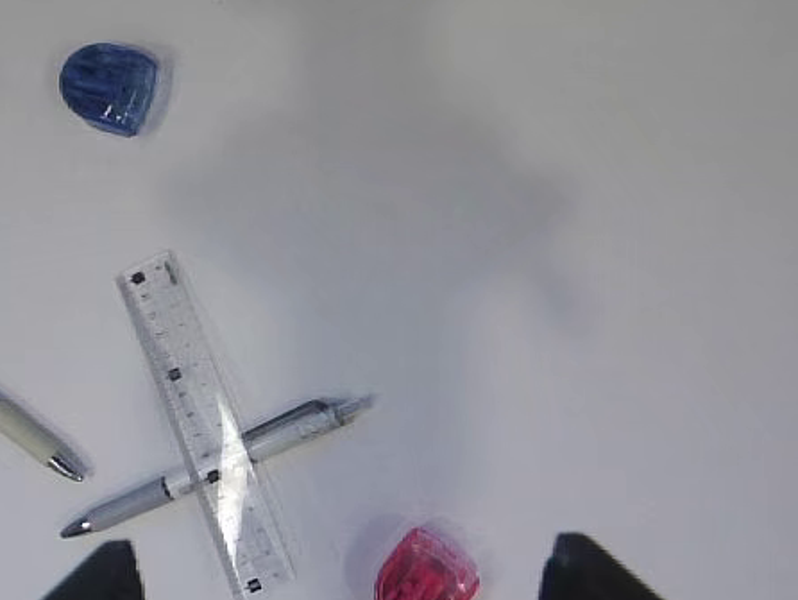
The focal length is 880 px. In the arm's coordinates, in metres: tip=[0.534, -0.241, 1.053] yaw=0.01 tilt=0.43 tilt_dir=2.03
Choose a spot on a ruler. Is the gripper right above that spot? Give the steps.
Ruler: pixel (235, 502)
Where the gripper would land: (441, 413)
Error right in the picture: about -0.091 m
Error up in the picture: about -0.040 m
Picture right, in the arm's axes = (cos(yaw), sin(yaw)) = (cos(0.01), sin(0.01)) = (1.000, 0.010)
Picture up, in the arm's axes = (-sin(yaw), cos(yaw)) = (-0.010, 1.000)
Move = error right * picture right + error up * picture up = -0.091 * (1.000, 0.010) + (-0.040) * (-0.010, 1.000) = (-0.091, -0.041) m
New position = tip + move = (0.534, -0.241) + (-0.091, -0.041) = (0.443, -0.282) m
Length of the move = sqrt((-0.091)^2 + (-0.041)^2) = 0.100 m
Lined up (within 0.02 m)? 0.100 >= 0.02, so no
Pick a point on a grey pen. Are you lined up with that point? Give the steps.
Grey pen: pixel (314, 420)
Where the gripper would land: (441, 413)
Error right in the picture: about -0.055 m
Error up in the picture: about -0.002 m
Picture right, in the arm's axes = (cos(yaw), sin(yaw)) = (cos(0.01), sin(0.01)) = (1.000, 0.010)
Picture up, in the arm's axes = (-sin(yaw), cos(yaw)) = (-0.010, 1.000)
Move = error right * picture right + error up * picture up = -0.055 * (1.000, 0.010) + (-0.002) * (-0.010, 1.000) = (-0.055, -0.003) m
New position = tip + move = (0.534, -0.241) + (-0.055, -0.003) = (0.479, -0.244) m
Length of the move = sqrt((-0.055)^2 + (-0.003)^2) = 0.055 m
Lined up (within 0.02 m)? 0.055 >= 0.02, so no
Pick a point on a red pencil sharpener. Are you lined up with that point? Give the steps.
Red pencil sharpener: pixel (430, 581)
Where the gripper would land: (441, 413)
Error right in the picture: about -0.004 m
Error up in the picture: about -0.068 m
Picture right, in the arm's axes = (cos(yaw), sin(yaw)) = (cos(0.01), sin(0.01)) = (1.000, 0.010)
Picture up, in the arm's axes = (-sin(yaw), cos(yaw)) = (-0.010, 1.000)
Move = error right * picture right + error up * picture up = -0.004 * (1.000, 0.010) + (-0.068) * (-0.010, 1.000) = (-0.003, -0.068) m
New position = tip + move = (0.534, -0.241) + (-0.003, -0.068) = (0.531, -0.309) m
Length of the move = sqrt((-0.003)^2 + (-0.068)^2) = 0.068 m
Lined up (within 0.02 m)? 0.068 >= 0.02, so no
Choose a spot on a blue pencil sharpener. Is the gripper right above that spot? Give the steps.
Blue pencil sharpener: pixel (108, 81)
Where the gripper would land: (441, 413)
Error right in the picture: about -0.151 m
Error up in the picture: about 0.149 m
Picture right, in the arm's axes = (cos(yaw), sin(yaw)) = (cos(0.01), sin(0.01)) = (1.000, 0.010)
Picture up, in the arm's axes = (-sin(yaw), cos(yaw)) = (-0.010, 1.000)
Move = error right * picture right + error up * picture up = -0.151 * (1.000, 0.010) + 0.149 * (-0.010, 1.000) = (-0.152, 0.147) m
New position = tip + move = (0.534, -0.241) + (-0.152, 0.147) = (0.382, -0.094) m
Length of the move = sqrt((-0.152)^2 + 0.147^2) = 0.211 m
Lined up (within 0.02 m)? 0.211 >= 0.02, so no
